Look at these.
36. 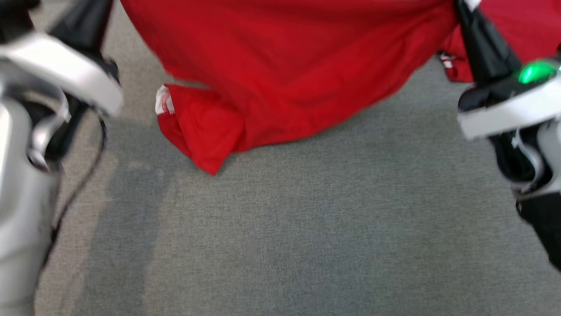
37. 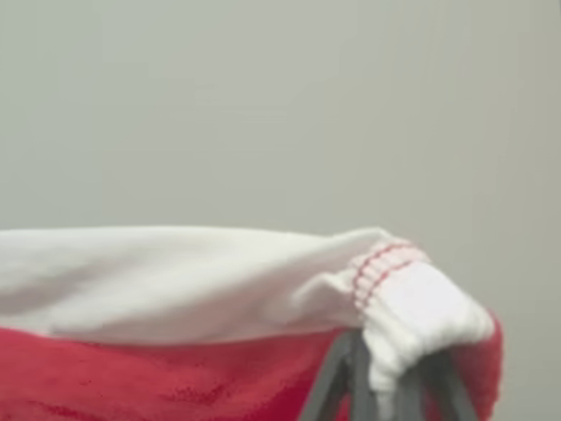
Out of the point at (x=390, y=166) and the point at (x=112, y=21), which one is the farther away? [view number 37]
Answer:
point at (x=112, y=21)
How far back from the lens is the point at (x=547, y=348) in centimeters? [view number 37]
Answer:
55.4
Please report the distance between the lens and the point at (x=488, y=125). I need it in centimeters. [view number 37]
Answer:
53.0
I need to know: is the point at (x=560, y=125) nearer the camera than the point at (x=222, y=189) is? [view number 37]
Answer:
Yes
